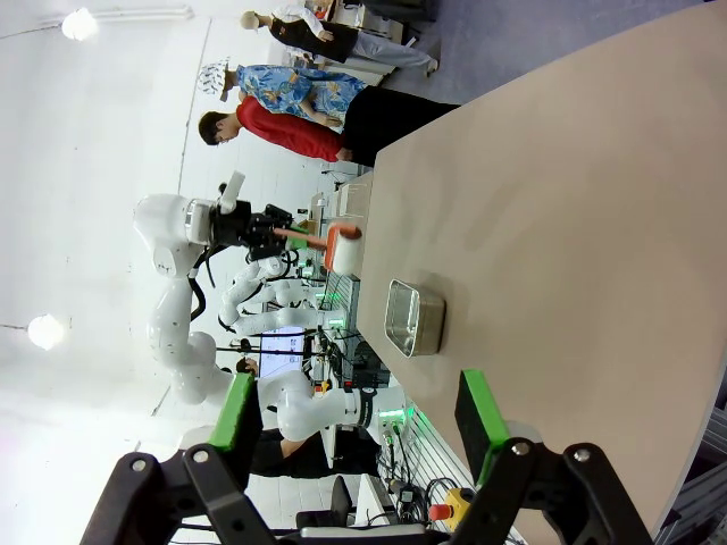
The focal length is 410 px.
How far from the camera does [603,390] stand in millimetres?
352

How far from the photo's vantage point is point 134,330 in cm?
390.2

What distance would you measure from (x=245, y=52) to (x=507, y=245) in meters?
4.356

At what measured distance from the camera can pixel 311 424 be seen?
1.134 m

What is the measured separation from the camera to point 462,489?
809mm

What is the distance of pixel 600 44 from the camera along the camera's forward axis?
0.367 metres

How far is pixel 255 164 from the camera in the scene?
4.041 meters

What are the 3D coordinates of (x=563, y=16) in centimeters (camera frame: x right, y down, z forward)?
(95.4, -126.7, 153.3)

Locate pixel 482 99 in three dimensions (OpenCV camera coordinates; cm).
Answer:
(20.2, -31.4, 65.4)

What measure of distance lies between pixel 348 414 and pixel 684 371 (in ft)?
3.389

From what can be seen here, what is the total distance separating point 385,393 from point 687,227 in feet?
3.522

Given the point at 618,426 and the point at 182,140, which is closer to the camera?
the point at 618,426

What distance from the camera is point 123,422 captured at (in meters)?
3.549

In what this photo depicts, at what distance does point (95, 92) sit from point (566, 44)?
4.474 metres

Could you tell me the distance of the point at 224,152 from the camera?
3.940 m

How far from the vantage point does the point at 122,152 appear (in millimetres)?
3660

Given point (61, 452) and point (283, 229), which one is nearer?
point (283, 229)

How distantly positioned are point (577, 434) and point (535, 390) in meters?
0.091

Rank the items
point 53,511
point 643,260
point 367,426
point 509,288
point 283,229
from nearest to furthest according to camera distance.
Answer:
point 643,260
point 509,288
point 283,229
point 367,426
point 53,511

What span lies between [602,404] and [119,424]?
4.442 m

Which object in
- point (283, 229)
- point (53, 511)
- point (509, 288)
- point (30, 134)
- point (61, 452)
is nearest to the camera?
point (509, 288)

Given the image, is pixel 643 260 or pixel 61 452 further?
pixel 61 452

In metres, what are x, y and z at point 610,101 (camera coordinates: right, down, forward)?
(0.264, -0.191, 0.360)
